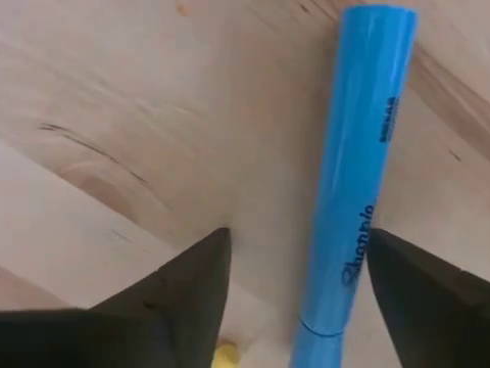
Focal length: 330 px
<question>From this vantage point, how far off is the yellow marker at [227, 353]?
a: 0.07 m
b: 0.12 m
c: 0.21 m</question>
<answer>b</answer>
<question>quick check: the yellow marker at [227, 353] left or right of the tool tip
a: right
b: left</question>
<answer>b</answer>
<question>Should you shift left or right to be lined up with the blue marker at [379, 26]?
a: right
b: left</question>
<answer>a</answer>
<question>What's the camera depth reading for the blue marker at [379, 26]?
a: 0.07 m
b: 0.02 m
c: 0.03 m
d: 0.05 m</question>
<answer>a</answer>
